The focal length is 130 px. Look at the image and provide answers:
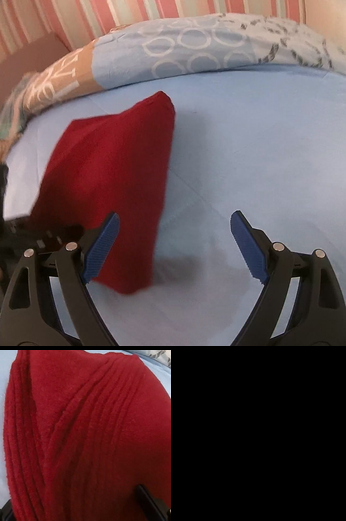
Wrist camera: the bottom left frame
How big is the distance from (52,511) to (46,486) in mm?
16

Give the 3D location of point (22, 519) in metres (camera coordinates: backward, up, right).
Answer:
(-0.057, -0.051, -0.039)

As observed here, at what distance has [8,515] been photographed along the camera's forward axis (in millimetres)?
55

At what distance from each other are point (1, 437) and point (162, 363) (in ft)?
2.181

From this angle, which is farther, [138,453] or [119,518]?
[138,453]

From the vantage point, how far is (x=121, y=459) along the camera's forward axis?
0.094 metres

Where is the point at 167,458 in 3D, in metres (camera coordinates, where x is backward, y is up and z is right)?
(-0.107, -0.021, 0.084)

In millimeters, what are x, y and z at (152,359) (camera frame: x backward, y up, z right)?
(-422, 345, 291)

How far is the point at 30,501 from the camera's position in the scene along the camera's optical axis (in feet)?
0.208

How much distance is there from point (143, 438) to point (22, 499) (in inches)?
4.30

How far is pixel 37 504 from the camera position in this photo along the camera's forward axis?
0.210 feet

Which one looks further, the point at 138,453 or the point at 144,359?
the point at 144,359

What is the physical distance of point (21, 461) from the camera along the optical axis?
7.2cm

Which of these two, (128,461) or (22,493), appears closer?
(22,493)

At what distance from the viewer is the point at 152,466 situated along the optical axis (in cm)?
10.1

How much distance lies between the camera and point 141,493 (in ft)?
0.277

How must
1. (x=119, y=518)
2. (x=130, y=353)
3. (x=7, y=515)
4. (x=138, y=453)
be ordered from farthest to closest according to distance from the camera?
(x=130, y=353) → (x=138, y=453) → (x=119, y=518) → (x=7, y=515)

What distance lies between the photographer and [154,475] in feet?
0.326

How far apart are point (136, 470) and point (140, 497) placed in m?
0.023

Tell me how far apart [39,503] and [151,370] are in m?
0.514

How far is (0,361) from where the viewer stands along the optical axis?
16.7 centimetres

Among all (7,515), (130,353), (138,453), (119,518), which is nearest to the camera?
(7,515)

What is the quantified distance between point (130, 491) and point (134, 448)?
3.6 cm
